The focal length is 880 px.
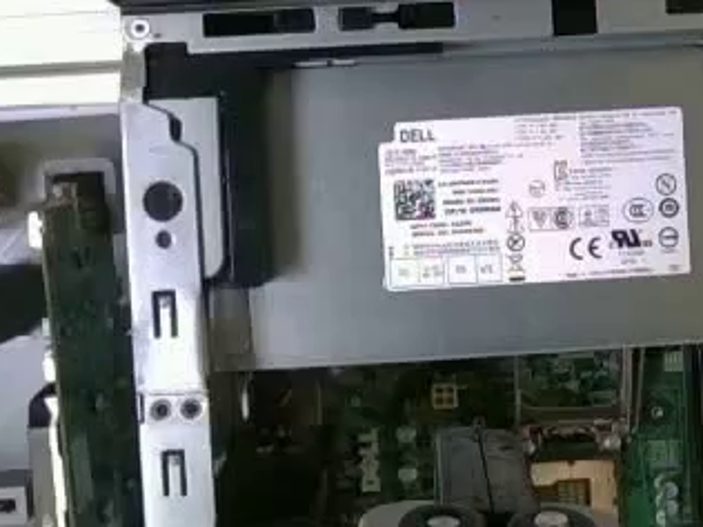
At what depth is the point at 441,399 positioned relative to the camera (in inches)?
14.28

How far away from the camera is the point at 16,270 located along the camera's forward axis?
379 mm

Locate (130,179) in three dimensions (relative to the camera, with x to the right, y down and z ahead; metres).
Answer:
(-0.052, -0.020, 0.210)

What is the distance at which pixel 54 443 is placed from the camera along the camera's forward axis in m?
0.315

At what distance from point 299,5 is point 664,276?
114mm

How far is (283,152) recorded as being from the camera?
0.222 meters

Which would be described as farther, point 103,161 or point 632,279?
point 103,161

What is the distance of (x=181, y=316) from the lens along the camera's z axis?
0.213 meters

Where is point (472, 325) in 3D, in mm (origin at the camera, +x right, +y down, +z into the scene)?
(31, 16, 224)

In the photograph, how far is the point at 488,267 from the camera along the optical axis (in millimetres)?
222

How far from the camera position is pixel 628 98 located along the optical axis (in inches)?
8.50

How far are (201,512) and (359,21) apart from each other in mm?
123

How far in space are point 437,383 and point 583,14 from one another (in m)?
0.190

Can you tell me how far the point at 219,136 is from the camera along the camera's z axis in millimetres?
210

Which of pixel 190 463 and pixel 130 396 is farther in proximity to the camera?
pixel 130 396

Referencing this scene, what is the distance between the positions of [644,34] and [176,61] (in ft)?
0.373

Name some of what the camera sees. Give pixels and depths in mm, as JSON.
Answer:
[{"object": "power supply", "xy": [506, 201], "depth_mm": 220}]

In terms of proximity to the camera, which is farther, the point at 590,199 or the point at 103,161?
the point at 103,161
